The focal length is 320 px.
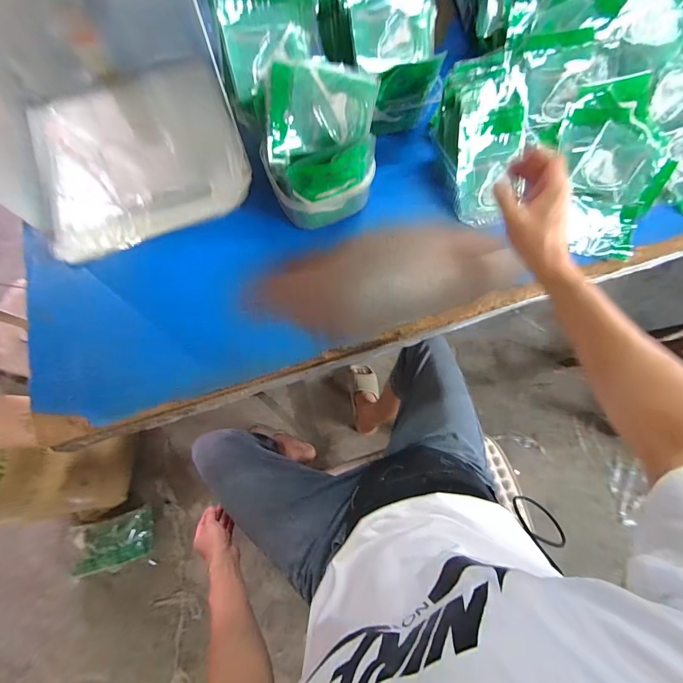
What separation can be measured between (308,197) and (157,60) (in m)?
0.469

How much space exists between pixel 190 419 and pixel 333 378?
0.582 metres

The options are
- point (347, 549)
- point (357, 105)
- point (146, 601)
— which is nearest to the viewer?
point (357, 105)

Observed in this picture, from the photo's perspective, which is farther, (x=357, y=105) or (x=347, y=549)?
(x=347, y=549)

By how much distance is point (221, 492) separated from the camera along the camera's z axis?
67.3cm

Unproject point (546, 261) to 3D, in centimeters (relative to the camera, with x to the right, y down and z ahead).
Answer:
(24.0, -9.4, 37.9)

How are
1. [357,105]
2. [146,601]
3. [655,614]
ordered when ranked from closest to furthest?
[655,614] → [357,105] → [146,601]

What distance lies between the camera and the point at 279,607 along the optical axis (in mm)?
1079

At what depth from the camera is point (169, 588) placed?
3.539 ft

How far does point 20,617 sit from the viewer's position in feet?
3.877

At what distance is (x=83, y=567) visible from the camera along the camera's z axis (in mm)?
1076

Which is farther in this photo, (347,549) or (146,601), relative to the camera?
(146,601)

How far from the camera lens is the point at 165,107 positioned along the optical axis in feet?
2.185

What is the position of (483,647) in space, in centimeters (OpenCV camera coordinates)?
(9.7, 20.9, 22.1)

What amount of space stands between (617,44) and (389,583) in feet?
2.793

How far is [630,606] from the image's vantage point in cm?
20.9

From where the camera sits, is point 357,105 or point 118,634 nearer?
point 357,105

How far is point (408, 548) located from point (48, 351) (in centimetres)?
57.2

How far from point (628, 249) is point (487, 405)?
31.73 inches

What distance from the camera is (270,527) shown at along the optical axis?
2.010 feet

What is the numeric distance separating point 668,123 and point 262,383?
77.7 centimetres

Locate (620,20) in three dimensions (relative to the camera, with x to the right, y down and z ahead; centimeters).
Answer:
(43.6, -50.3, 50.6)

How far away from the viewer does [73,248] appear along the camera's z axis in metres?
0.515
